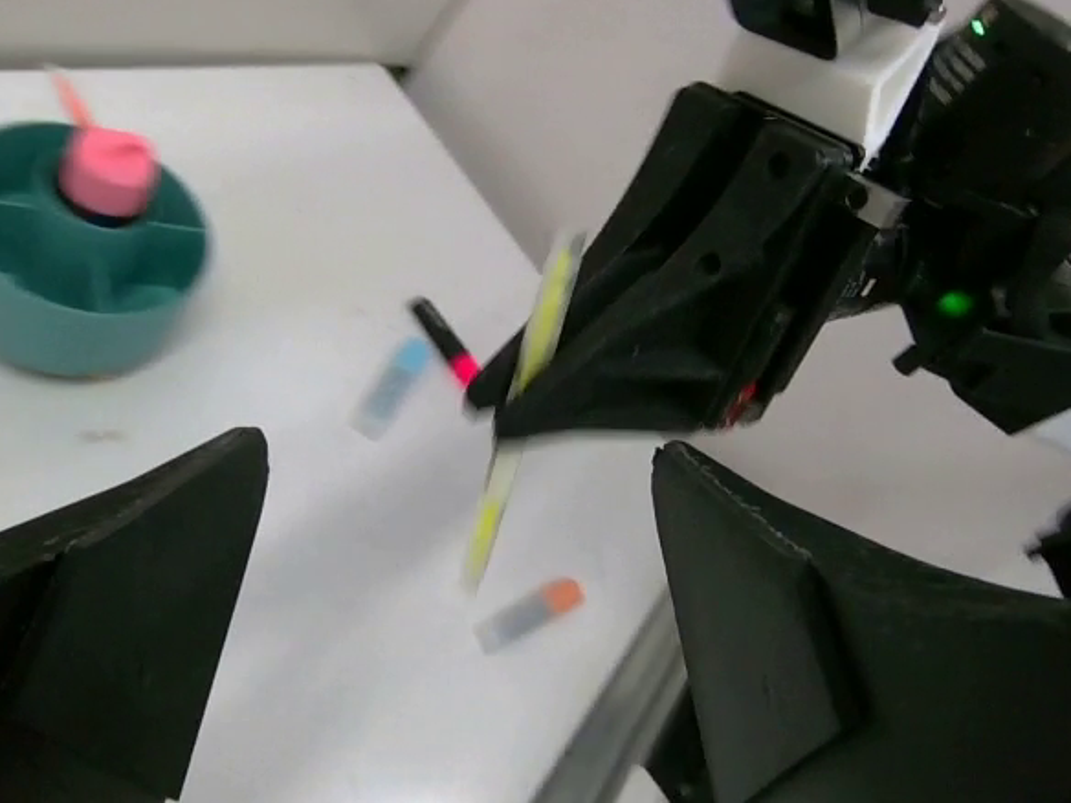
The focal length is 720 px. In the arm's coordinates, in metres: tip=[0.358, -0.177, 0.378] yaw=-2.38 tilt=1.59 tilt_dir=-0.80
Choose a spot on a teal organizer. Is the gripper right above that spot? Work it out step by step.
Teal organizer: pixel (17, 297)
Where the gripper would land: (71, 764)
Offset right in the picture ≈ -0.119 m
Offset up in the picture ≈ 0.199 m
Picture right, in the arm's axes = (cos(yaw), sin(yaw)) = (cos(-2.38), sin(-2.38)) = (-0.724, -0.690)
Picture up, in the arm's axes = (-sin(yaw), cos(yaw)) = (0.690, -0.724)
Move = offset right × picture right + offset up × picture up = -0.119 × (-0.724, -0.690) + 0.199 × (0.690, -0.724) = (0.223, -0.062) m
Goal = tip + move = (0.358, -0.177) + (0.223, -0.062) = (0.581, -0.239) m
Length of the move = √(0.223² + (-0.062)²) = 0.231 m
Lined up (within 0.02 m)? 0.231 ≥ 0.02, so no
